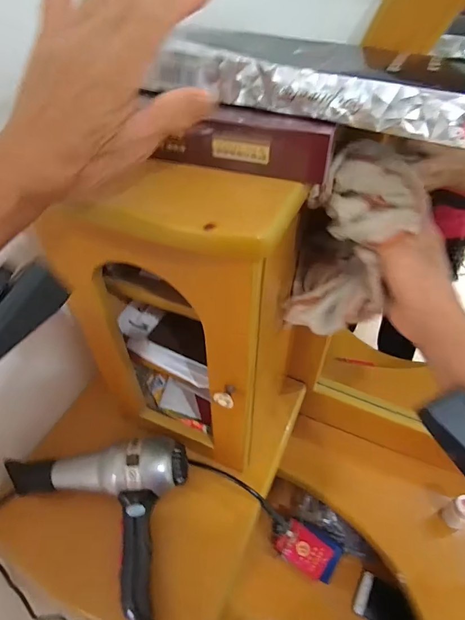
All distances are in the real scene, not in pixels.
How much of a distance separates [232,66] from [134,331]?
0.359m

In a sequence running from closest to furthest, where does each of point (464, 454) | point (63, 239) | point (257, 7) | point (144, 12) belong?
1. point (144, 12)
2. point (464, 454)
3. point (63, 239)
4. point (257, 7)

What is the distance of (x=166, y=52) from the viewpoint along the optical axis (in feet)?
0.966

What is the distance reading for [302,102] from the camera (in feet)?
0.888

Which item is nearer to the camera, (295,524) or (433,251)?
(433,251)

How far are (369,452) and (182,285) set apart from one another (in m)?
0.574

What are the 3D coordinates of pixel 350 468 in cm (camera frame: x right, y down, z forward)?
(22.4, 30.2, 72.8)

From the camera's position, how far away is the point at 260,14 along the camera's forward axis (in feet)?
1.309

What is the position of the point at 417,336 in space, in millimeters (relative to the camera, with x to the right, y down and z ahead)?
(156, 22, 322)

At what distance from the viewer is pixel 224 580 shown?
51.1 centimetres

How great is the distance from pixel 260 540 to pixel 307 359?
419 mm

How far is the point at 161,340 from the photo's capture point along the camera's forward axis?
52.6 centimetres

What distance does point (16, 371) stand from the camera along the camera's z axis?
0.573 metres

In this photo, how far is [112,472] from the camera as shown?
1.739 ft

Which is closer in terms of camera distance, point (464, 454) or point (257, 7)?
point (464, 454)

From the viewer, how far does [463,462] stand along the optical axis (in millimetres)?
265

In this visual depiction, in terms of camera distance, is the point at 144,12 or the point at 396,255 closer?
the point at 144,12

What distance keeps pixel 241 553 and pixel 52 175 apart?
1.765 feet

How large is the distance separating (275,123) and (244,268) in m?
0.113

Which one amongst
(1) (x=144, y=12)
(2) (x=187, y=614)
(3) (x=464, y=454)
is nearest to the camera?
(1) (x=144, y=12)

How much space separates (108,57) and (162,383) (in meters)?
0.517

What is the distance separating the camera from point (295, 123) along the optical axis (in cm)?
28.5

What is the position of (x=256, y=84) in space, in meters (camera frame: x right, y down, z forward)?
(0.018, -0.163, 0.277)
